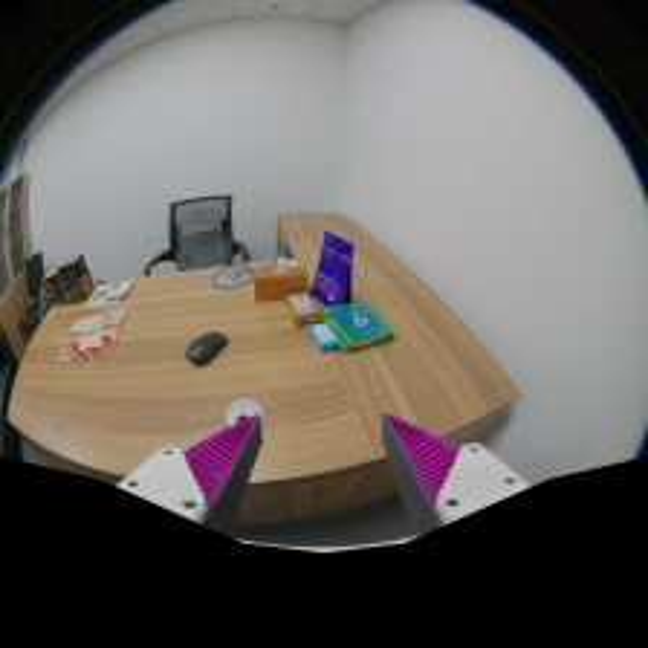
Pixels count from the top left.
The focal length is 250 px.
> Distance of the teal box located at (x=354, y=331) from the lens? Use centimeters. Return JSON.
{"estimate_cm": 60.3}
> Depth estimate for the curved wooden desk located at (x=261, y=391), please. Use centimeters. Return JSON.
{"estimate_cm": 47.3}
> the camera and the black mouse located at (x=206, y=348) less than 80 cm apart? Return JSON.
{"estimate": true}
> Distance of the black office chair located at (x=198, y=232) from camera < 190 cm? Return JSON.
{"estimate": true}
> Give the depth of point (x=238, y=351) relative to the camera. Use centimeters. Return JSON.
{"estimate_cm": 55.1}
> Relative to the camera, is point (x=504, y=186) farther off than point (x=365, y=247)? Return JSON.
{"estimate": false}
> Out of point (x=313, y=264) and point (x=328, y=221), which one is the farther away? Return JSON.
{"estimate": "point (x=328, y=221)"}
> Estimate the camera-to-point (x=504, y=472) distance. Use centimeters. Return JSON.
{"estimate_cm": 6.7}
